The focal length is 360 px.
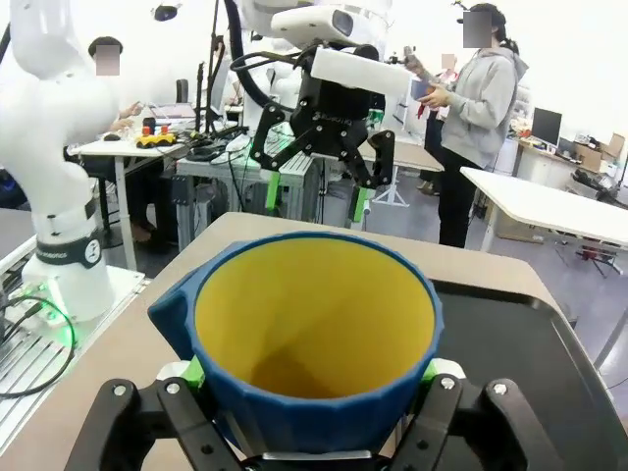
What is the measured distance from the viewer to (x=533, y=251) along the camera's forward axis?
9.368ft

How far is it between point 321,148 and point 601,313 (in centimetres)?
276.8

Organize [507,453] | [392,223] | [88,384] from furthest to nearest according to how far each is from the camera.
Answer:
1. [392,223]
2. [88,384]
3. [507,453]

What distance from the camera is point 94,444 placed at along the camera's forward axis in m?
0.066

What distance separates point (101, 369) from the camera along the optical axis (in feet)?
0.947

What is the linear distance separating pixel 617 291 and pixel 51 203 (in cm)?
364.7

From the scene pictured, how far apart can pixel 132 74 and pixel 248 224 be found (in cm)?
354.9

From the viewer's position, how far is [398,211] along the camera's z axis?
10.852 ft

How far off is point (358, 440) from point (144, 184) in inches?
89.18

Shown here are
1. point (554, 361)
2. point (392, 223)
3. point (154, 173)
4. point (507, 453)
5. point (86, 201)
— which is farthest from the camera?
point (392, 223)

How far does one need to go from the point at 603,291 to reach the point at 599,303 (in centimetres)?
28.8

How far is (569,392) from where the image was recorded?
0.305 m

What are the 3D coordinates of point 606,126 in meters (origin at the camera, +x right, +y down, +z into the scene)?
(3.739, -1.525, 3.223)

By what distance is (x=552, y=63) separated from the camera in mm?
3248

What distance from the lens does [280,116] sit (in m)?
0.337

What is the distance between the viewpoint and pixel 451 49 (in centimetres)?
336.5

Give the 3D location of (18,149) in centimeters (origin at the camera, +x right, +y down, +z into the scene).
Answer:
(-39.2, -12.6, 33.6)

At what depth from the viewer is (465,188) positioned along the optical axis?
162.6cm

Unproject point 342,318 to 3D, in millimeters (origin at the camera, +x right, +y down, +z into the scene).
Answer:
(12, 30, 144)

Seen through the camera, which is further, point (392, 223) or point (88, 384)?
point (392, 223)

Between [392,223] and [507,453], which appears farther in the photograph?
[392,223]

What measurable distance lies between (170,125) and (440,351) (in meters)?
2.099

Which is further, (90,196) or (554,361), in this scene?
(90,196)
